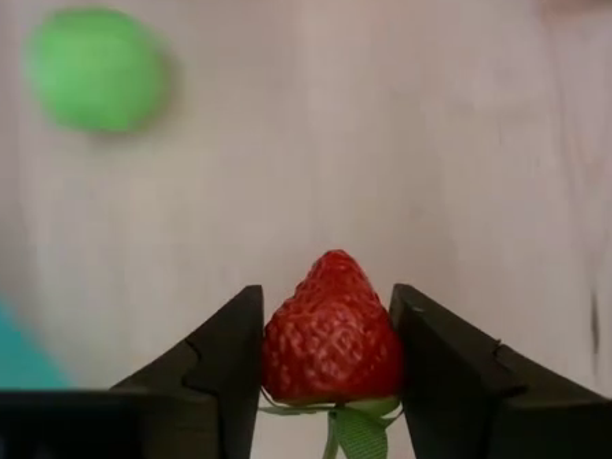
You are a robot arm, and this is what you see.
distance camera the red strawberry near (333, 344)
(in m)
0.079 m.
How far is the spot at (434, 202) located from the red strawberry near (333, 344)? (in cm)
10.4 cm.
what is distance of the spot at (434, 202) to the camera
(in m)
0.169 m.
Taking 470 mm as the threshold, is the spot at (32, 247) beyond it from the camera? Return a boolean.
False
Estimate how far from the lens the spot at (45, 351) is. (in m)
0.185 m.
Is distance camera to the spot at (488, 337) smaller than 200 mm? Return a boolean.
True
